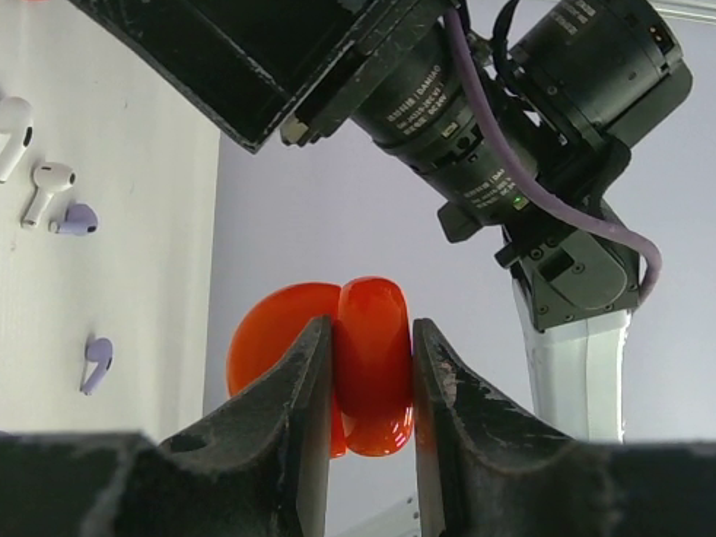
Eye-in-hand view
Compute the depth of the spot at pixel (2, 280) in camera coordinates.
The depth is 232 mm.
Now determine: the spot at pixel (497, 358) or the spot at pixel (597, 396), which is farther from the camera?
The spot at pixel (497, 358) lies farther out.
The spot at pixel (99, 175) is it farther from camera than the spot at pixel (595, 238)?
yes
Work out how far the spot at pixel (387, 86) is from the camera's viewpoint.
Depth: 222 mm.
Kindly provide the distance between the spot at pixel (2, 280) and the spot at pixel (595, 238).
261 mm
